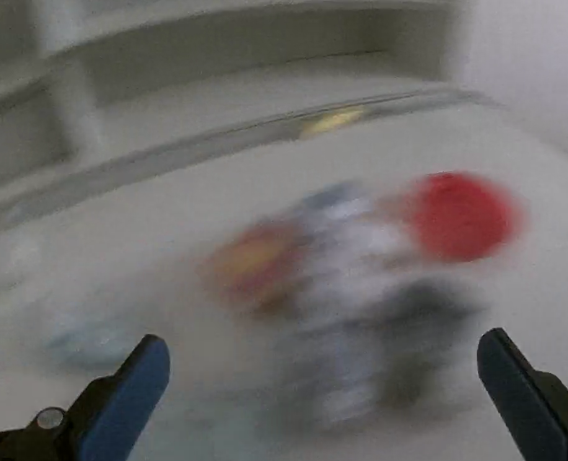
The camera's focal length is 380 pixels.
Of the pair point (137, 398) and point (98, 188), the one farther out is point (98, 188).
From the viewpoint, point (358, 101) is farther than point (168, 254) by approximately 6.4 in.
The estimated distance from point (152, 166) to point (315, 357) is 9.5 in.
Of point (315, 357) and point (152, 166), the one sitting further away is point (152, 166).
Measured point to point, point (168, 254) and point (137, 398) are 7.7 in apart.
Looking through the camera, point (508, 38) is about 26.6 in away.
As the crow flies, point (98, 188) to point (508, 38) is 33.9 in.
